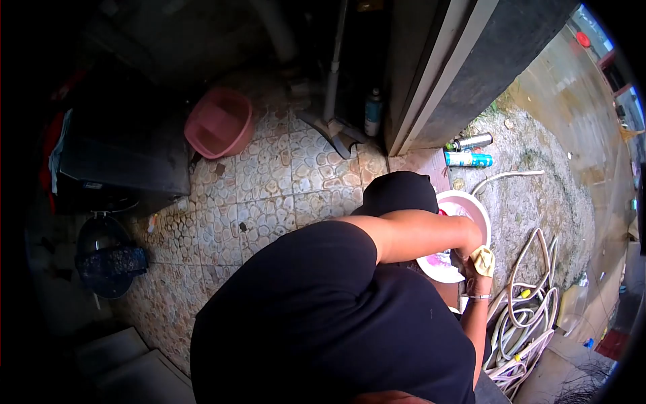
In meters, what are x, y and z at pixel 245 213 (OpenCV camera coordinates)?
(-0.433, 0.022, 0.885)

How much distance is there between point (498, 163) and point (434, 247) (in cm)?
96.7

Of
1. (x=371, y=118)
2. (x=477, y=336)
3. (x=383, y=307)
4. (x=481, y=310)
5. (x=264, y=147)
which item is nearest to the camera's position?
(x=383, y=307)

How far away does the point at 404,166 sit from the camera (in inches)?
32.92

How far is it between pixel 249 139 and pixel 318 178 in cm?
41.7

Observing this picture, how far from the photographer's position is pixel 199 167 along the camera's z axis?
92.5cm

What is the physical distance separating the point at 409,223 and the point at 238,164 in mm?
886

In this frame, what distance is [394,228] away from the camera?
0.900 ft

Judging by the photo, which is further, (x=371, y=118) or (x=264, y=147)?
(x=264, y=147)

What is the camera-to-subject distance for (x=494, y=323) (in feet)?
2.507

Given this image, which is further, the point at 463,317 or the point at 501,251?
the point at 501,251

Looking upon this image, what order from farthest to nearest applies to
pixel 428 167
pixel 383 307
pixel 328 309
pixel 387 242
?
pixel 428 167 > pixel 387 242 > pixel 383 307 > pixel 328 309

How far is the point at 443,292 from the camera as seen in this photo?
2.495 ft

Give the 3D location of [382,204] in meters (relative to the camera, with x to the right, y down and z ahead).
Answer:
(0.078, -0.008, 0.373)

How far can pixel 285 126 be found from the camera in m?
0.904

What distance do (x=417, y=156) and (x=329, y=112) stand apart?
1.351 feet

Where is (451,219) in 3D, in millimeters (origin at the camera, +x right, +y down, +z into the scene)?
(200, 20, 331)

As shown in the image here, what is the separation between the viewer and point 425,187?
0.386 m

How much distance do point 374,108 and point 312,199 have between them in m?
0.443

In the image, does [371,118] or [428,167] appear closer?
[371,118]

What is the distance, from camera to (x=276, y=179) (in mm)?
883

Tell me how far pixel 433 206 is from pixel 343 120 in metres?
0.637

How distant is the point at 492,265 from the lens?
0.351 metres
